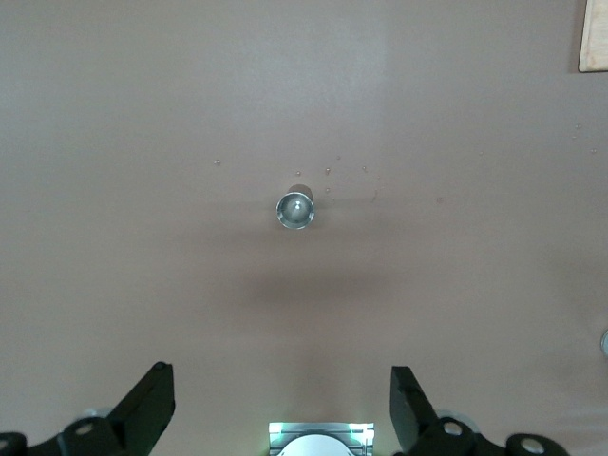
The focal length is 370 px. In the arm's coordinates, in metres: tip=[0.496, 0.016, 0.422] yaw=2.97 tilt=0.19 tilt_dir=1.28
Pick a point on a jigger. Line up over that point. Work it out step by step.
Jigger: at (294, 208)
Spot straight below the gripper: (306, 199)
Offset right in the picture ≈ -0.017 m
Offset up in the picture ≈ -0.012 m
Picture right, in the arm's axes = (cos(yaw), sin(yaw)) = (cos(2.97), sin(2.97)) = (-0.985, 0.171)
Picture up, in the arm's axes = (-sin(yaw), cos(yaw)) = (-0.171, -0.985)
Move = offset right * picture right + offset up * picture up = -0.017 * (-0.985, 0.171) + (-0.012) * (-0.171, -0.985) = (0.019, 0.009) m
Target = tip + move = (0.496, 0.016) + (0.019, 0.009) = (0.515, 0.025) m
Length of the move = sqrt(0.019^2 + 0.009^2) = 0.021 m
Lined up before moving (within 0.02 m)? 0.021 >= 0.02, so no
